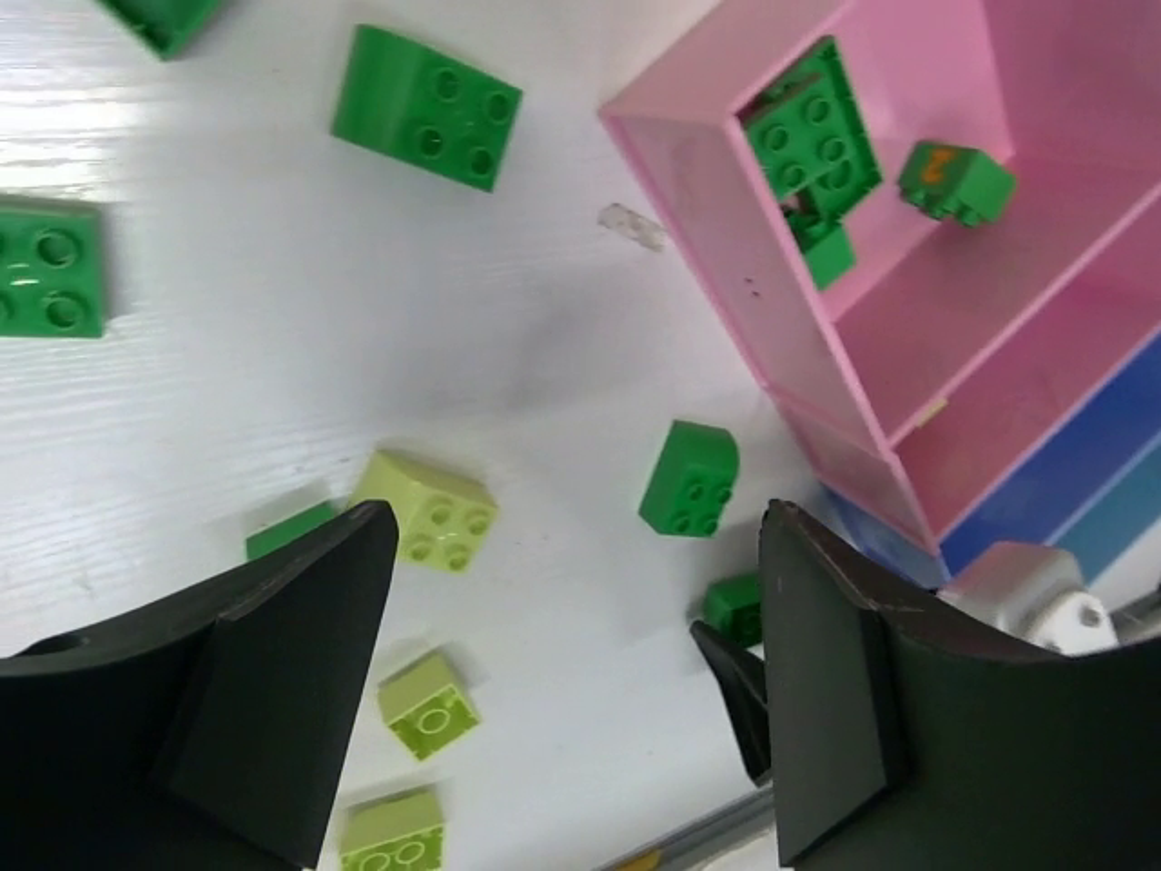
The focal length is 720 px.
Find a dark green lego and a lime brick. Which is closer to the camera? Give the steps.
Dark green lego: pixel (418, 107), depth ≈ 19.9 cm
Lime brick: pixel (445, 512), depth ≈ 25.9 cm
Depths: 19.9 < 25.9
Closer to the camera: dark green lego
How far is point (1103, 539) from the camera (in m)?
0.411
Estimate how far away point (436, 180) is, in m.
0.228
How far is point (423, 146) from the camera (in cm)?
20.4
